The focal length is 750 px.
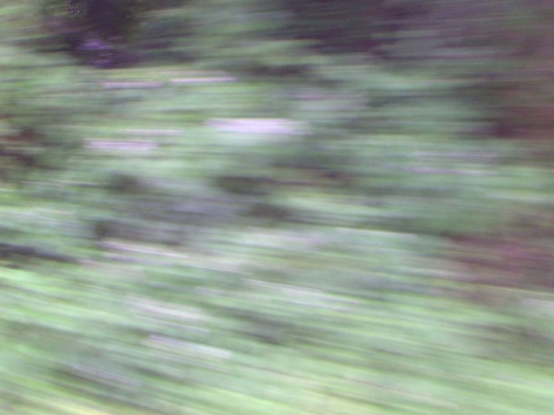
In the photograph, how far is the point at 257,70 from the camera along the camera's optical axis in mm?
6133

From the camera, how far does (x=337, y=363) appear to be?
14.8 feet

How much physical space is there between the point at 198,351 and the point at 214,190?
1.27 m

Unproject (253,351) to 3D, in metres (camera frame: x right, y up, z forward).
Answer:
(-0.13, -0.79, 4.21)

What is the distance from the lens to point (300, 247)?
4.65m

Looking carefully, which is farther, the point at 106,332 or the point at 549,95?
the point at 549,95

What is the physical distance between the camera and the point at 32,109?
21.2ft

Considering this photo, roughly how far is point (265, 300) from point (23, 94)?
3334mm

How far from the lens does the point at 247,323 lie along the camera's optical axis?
422 centimetres

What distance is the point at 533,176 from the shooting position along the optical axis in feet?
16.5

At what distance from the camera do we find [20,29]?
5996mm

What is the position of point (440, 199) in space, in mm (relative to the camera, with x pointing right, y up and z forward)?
(1039, 40, 4834)

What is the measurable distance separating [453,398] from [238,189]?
2.31 m

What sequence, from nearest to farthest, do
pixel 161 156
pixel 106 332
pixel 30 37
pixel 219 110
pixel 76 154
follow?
pixel 106 332 → pixel 161 156 → pixel 219 110 → pixel 76 154 → pixel 30 37

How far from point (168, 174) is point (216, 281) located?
73cm

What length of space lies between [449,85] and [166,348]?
2.57 metres

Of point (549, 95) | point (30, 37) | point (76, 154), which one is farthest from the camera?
point (30, 37)

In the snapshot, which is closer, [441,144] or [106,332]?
[106,332]

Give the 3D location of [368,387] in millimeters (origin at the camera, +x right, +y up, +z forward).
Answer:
(566, -1083, 4631)

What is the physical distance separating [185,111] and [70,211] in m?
1.89

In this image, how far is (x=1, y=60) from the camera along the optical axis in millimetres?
5755

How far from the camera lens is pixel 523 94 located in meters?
5.48

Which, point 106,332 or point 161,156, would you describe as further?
point 161,156
